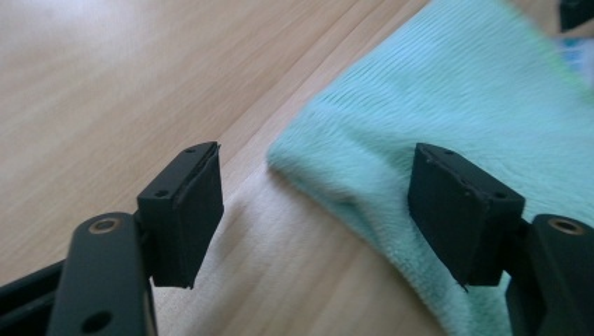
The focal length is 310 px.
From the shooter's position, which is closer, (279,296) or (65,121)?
(279,296)

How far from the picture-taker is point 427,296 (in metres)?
0.094

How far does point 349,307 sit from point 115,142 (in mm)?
118

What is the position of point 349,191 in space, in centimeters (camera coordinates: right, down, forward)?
(1.8, 0.8, 10.3)

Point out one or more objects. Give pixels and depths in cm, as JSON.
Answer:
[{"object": "cloth", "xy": [454, 90], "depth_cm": 13.2}]

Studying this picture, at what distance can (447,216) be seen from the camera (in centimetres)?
8.3

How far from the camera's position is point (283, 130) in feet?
0.419

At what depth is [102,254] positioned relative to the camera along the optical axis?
60 millimetres

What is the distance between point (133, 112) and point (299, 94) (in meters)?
0.076

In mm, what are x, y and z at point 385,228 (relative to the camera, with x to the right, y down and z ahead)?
(29, 20, 100)

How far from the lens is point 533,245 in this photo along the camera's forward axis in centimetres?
6.3

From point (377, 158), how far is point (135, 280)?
86mm

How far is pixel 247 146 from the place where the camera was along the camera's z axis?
133 mm

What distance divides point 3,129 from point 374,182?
16.1 cm

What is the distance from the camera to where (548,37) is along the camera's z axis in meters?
0.163

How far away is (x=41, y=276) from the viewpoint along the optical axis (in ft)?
0.202

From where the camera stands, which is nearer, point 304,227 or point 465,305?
point 465,305

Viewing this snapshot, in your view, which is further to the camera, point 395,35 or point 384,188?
point 395,35
